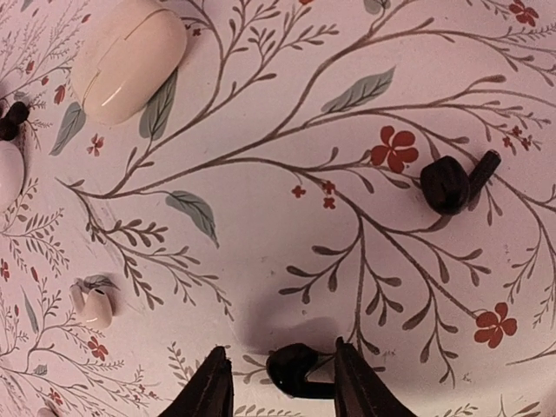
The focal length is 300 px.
Query: Estimate the distance from the camera to the tiny black plastic earbud at column 294, row 365. Report lengths in meters.
Result: The estimated depth of the tiny black plastic earbud at column 294, row 365 from the camera is 0.096 meters.
Query: Estimate the distance from the camera to the spot at pixel column 494, row 319. Report lengths in meters.
Result: The estimated depth of the spot at pixel column 494, row 319 from the camera is 0.083 meters.
Query: Estimate the distance from the camera to the spot at pixel column 136, row 217. Report lengths in meters.
Result: The estimated depth of the spot at pixel column 136, row 217 from the camera is 0.112 meters.
Query: Estimate the distance from the camera to the spot at pixel column 459, row 361. Report lengths in meters.
Result: The estimated depth of the spot at pixel column 459, row 361 from the camera is 0.086 meters.
